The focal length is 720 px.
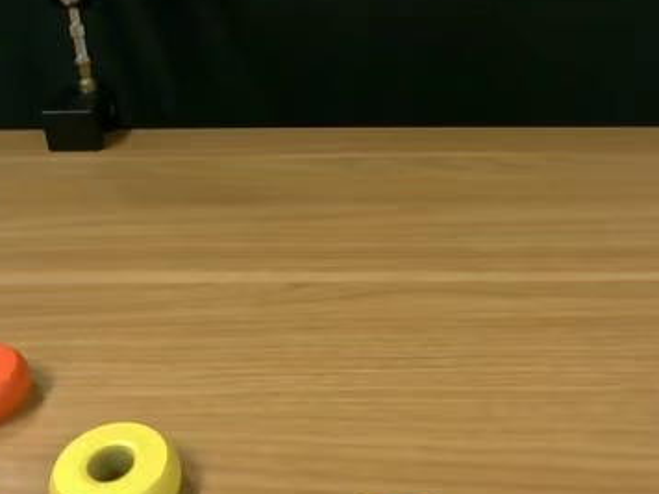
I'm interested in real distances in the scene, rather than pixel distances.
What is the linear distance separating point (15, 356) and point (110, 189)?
0.214 metres

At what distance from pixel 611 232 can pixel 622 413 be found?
170mm

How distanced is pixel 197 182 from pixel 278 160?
0.226ft

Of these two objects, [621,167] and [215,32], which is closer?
[621,167]

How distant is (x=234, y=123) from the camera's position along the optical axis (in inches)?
29.45

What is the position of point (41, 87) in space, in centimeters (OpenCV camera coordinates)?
(-28.8, -16.0, 71.5)

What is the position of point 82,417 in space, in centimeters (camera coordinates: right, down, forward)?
(-11.2, 7.8, 32.6)

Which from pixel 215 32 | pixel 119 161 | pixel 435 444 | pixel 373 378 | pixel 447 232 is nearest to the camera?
pixel 435 444

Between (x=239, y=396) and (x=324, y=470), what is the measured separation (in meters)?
0.060

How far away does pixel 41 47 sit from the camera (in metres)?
0.695

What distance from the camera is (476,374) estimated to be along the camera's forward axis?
347mm

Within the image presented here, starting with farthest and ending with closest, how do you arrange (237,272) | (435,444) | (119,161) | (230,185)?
(119,161) → (230,185) → (237,272) → (435,444)

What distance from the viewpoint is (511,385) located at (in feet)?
1.110

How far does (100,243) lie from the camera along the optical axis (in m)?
0.460

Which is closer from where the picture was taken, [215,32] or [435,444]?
[435,444]

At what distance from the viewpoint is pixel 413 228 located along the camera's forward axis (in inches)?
18.49

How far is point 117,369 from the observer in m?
0.354

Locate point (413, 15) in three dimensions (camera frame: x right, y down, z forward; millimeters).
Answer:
(80, -221, 684)

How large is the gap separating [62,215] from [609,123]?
0.536 metres

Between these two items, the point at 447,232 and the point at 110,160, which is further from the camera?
the point at 110,160

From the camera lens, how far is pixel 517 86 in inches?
28.10

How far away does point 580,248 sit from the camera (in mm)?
442

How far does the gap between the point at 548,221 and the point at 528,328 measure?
0.121 metres
